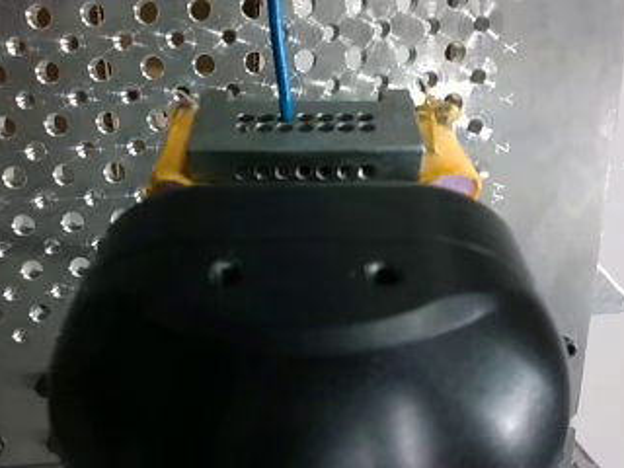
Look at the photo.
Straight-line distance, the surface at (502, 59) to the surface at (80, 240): 19.1 centimeters.
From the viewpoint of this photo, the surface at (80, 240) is 24.5 centimeters away.
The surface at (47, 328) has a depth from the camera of 25.4 centimeters.
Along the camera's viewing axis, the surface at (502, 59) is 24.4 centimeters out.
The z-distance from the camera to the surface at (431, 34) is 23.8 centimeters.
